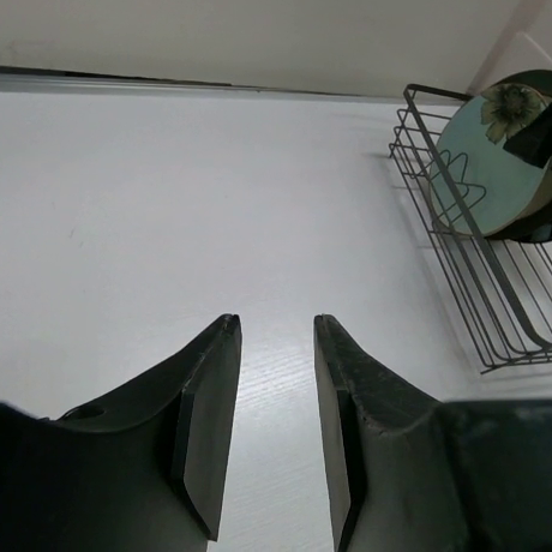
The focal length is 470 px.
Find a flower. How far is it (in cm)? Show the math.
Position in the image: (513, 107)
Endpoints: (482, 121), (537, 93)
Span in pixels = √((537 − 482)² + (121 − 93)²) = 62 px
Actual span ≈ 7.6 cm
Depth = focal length × actual span ÷ span in pixels = 470 × 7.6 ÷ 62 = 57.6 cm
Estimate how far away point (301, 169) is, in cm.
64.0
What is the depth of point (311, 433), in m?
0.43
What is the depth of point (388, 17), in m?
0.74
